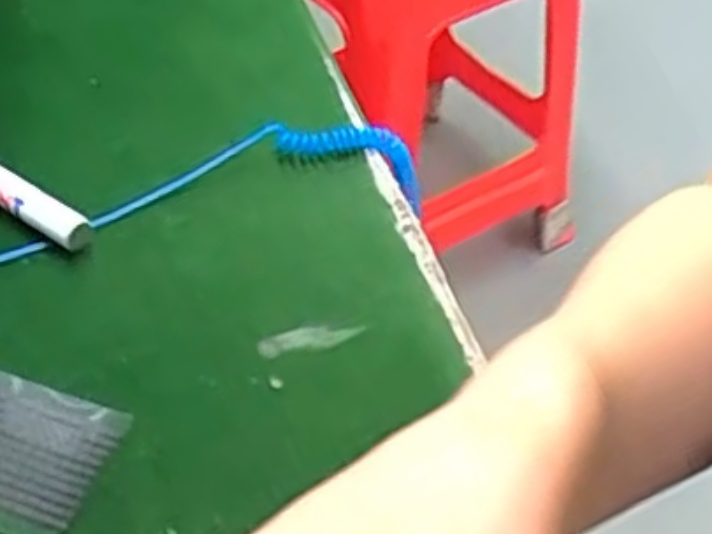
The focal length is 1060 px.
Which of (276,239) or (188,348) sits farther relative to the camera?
(276,239)

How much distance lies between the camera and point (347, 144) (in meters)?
0.487

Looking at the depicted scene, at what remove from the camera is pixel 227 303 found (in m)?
0.428

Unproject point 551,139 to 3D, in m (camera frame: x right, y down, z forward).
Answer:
(0.237, -0.158, 1.373)

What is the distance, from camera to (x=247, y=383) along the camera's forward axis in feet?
1.307

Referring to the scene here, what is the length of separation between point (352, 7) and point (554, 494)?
967mm

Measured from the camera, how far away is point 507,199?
1.401 m

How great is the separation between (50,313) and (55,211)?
4.5cm

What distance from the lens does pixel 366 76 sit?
3.807 ft

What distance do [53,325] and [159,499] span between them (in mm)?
95

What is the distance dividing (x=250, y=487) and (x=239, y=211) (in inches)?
5.55

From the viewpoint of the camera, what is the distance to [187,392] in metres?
0.395

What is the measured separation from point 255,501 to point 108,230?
148mm

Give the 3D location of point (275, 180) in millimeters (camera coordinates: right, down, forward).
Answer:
(-37, -39, 479)

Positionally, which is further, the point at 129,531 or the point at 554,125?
the point at 554,125

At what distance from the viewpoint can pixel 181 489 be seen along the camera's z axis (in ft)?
1.200

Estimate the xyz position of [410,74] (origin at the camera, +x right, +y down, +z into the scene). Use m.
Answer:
(0.057, -0.210, 1.182)

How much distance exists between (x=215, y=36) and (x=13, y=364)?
23.6cm

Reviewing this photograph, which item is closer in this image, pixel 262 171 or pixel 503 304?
pixel 262 171

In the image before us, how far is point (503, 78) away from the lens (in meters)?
1.465

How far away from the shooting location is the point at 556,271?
5.017 ft

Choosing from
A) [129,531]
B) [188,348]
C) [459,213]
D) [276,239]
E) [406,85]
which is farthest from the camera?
[459,213]

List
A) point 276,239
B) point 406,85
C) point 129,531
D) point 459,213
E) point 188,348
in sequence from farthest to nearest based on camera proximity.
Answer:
point 459,213 → point 406,85 → point 276,239 → point 188,348 → point 129,531
